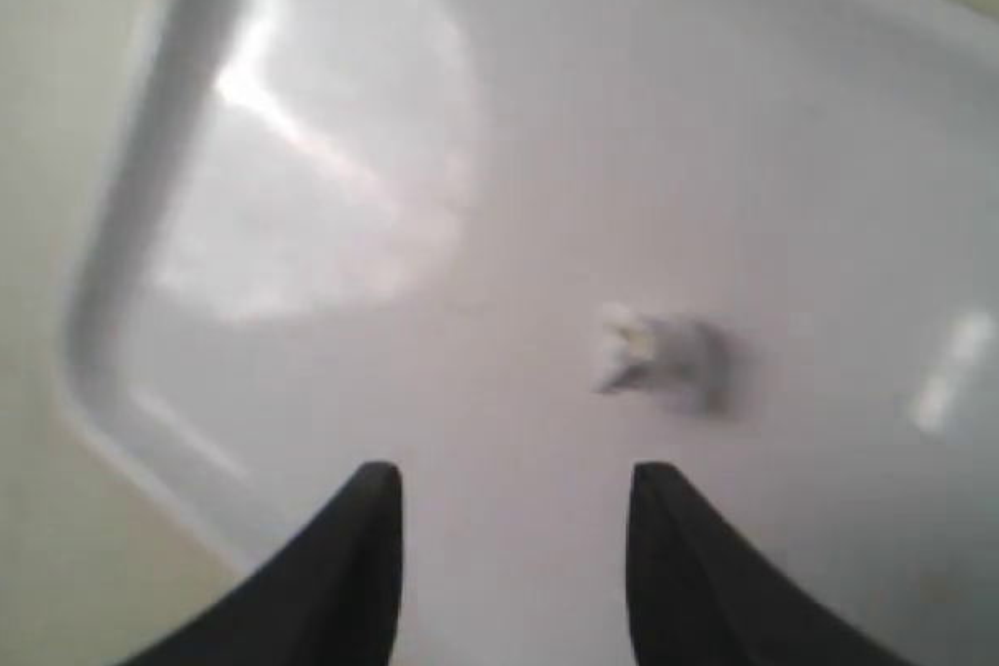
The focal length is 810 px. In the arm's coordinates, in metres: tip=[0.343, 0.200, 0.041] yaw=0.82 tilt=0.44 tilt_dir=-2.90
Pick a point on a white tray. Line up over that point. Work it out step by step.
White tray: at (400, 157)
Going straight down, the gripper lands at: (607, 431)
Gap right in the image ≈ -0.047 m
Gap up in the image ≈ 0.056 m
Image right, in the arm's axes = (cos(yaw), sin(yaw)) = (cos(0.82), sin(0.82)) = (0.682, 0.731)
Image up, in the arm's axes = (-sin(yaw), cos(yaw)) = (-0.731, 0.682)
Move = gap right · image right + gap up · image up = -0.047 · (0.682, 0.731) + 0.056 · (-0.731, 0.682) = (-0.073, 0.004) m
Target = tip + move = (0.343, 0.200) + (-0.073, 0.004) = (0.270, 0.204) m
Length of the move = √((-0.073)² + 0.004²) = 0.073 m
Lined up before moving (within 0.02 m)? 0.073 ≥ 0.02, so no
